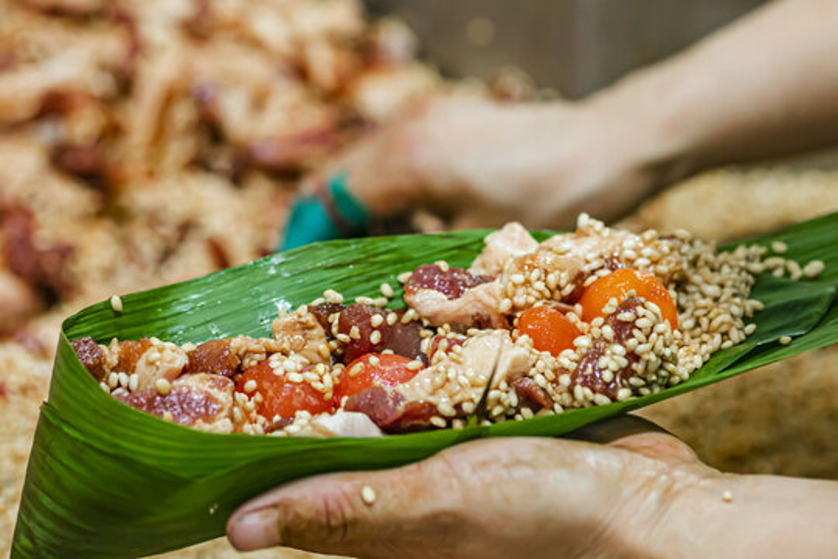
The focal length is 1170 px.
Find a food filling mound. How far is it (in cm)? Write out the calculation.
Position in the image: (463, 339)
Opposite edges: (103, 388), (817, 270)
Apparent size = √((817 − 103)² + (388 − 270)²) = 724 px
True size ≈ 19.0 cm
Depth = focal length × true size ÷ apparent size = 1170 × 19.0 ÷ 724 = 30.7 cm
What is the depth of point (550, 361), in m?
0.300
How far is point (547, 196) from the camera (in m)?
0.452
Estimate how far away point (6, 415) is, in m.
0.368
